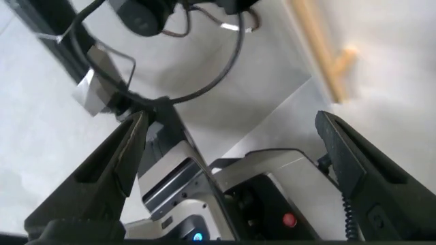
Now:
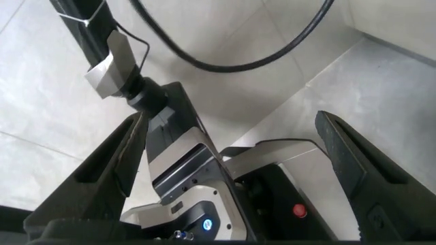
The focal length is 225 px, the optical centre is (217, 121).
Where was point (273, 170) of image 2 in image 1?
[262, 180]
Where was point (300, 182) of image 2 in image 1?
[288, 191]
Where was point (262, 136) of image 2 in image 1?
[251, 147]
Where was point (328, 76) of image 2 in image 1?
[313, 86]
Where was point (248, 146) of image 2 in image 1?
[238, 157]
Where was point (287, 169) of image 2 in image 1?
[276, 179]
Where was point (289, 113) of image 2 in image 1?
[277, 122]
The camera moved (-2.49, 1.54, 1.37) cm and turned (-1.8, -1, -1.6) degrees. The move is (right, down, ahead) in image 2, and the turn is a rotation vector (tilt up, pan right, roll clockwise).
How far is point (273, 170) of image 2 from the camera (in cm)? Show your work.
In image 1: (262, 180)
Lens distortion: small
With the camera's turn undone = (262, 180) rotated by (1.8, 1, 1.6) degrees = (264, 174)
Shift in x = 264 - 273 = -9 px, too small to triangulate
Depth by eye ~ 77.1 cm
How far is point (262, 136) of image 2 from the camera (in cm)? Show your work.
In image 1: (251, 147)
Lens distortion: small
With the camera's turn undone = (251, 147) rotated by (1.8, 1, 1.6) degrees = (254, 141)
Shift in x = 254 - 262 = -8 px, too small to triangulate
Depth by eye ~ 87.8 cm
